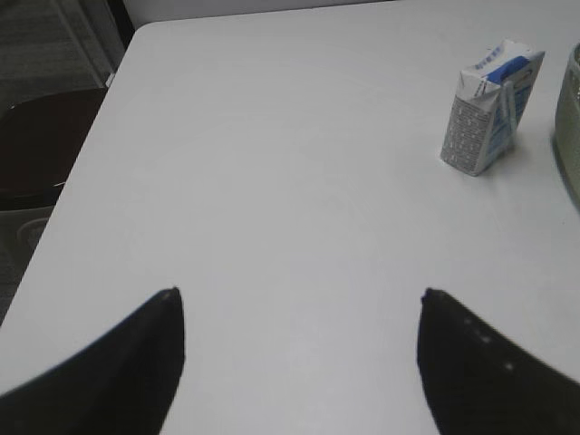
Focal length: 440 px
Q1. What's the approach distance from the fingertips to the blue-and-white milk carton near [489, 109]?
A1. 260 millimeters

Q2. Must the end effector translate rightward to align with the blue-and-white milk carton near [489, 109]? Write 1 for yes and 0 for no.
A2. 1

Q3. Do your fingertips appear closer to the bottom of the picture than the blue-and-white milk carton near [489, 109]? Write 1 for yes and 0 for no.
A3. 1

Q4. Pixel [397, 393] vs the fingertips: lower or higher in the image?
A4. lower

